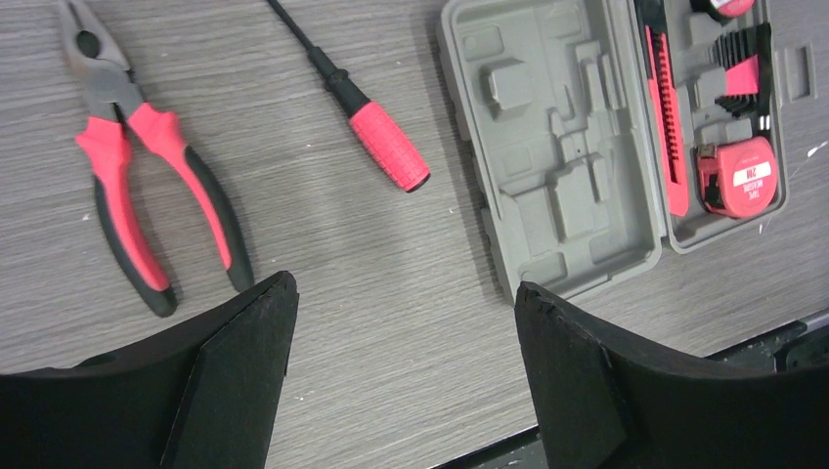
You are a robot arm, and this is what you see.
lateral correction for the tape measure at column 738, row 165	right
lateral correction for the screwdriver at column 389, row 147	left
axial distance tip to the screwdriver at column 389, row 147	0.110m
